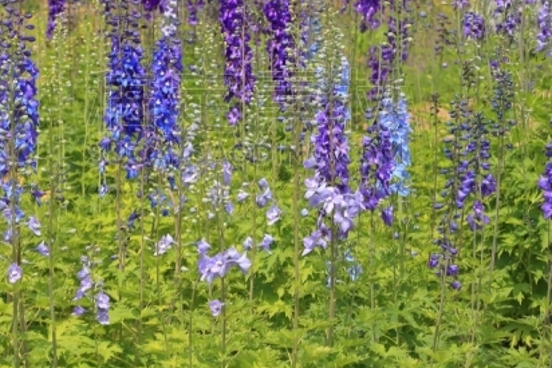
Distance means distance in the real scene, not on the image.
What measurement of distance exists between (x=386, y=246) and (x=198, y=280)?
3.47ft

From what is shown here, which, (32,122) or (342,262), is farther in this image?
(32,122)

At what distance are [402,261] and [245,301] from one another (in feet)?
2.88

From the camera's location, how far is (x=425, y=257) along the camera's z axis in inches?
209

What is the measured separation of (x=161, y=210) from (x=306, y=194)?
5.15 ft

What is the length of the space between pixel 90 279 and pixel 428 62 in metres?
5.93

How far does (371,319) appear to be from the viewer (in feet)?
14.7

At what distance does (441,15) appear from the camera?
801cm

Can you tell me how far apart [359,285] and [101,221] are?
62.9 inches

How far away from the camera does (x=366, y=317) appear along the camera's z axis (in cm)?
451

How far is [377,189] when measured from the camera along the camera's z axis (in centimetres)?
460

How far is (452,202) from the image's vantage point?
4.51 metres

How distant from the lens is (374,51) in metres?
7.38

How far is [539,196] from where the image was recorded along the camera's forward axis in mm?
5922

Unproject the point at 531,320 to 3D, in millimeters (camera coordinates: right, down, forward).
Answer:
(1058, 565, 4666)

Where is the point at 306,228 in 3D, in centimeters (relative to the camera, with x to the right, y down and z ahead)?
(15, 22, 556)

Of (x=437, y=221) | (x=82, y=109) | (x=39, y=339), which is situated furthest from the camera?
(x=82, y=109)

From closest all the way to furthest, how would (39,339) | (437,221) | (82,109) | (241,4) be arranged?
(39,339)
(437,221)
(241,4)
(82,109)

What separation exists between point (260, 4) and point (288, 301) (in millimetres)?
2763

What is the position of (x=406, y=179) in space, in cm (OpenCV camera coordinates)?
(65, -2, 550)

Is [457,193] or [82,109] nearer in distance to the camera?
[457,193]

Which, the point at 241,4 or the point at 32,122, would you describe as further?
the point at 241,4

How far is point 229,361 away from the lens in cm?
392
